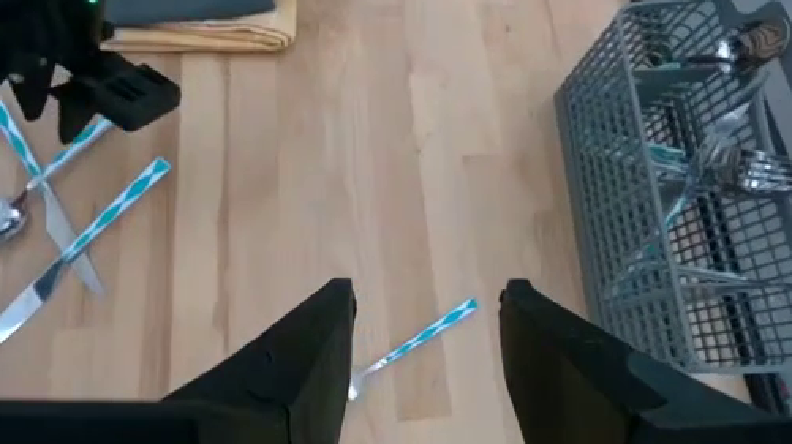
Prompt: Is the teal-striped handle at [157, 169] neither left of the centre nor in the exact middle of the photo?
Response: No.

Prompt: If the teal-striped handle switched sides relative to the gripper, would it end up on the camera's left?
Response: No.

